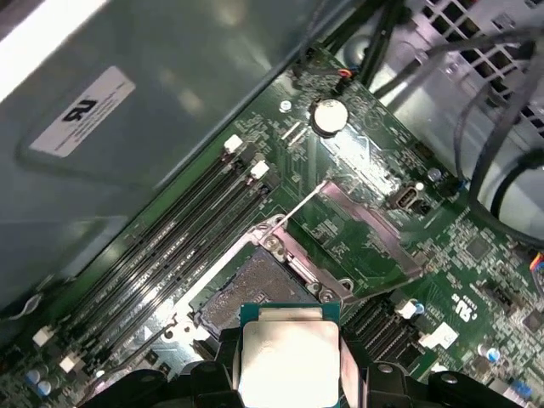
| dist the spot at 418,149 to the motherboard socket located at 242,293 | 13.7 centimetres |
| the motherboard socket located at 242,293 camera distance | 19.8 centimetres |
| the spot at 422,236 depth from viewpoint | 20.7 centimetres |
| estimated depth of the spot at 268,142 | 20.4 centimetres |
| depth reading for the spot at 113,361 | 19.7 centimetres |
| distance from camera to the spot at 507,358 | 20.8 centimetres |
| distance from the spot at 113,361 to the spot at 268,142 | 15.9 centimetres |
